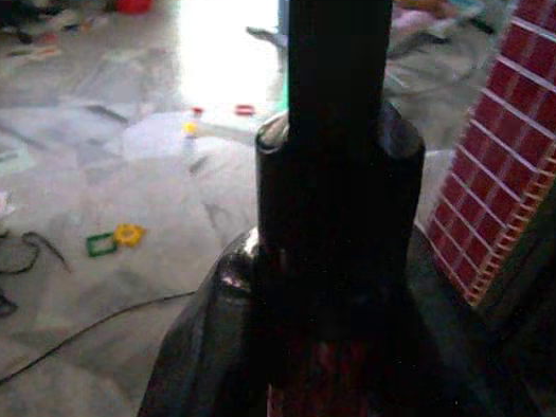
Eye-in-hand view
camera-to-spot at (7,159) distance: 1280 mm.
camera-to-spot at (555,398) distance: 839 mm.
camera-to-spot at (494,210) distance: 627 mm.
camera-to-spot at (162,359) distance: 66 mm.
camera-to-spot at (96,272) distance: 985 mm.
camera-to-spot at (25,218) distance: 1097 mm.
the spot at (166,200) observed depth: 1191 mm.
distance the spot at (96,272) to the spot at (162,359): 1009 mm.
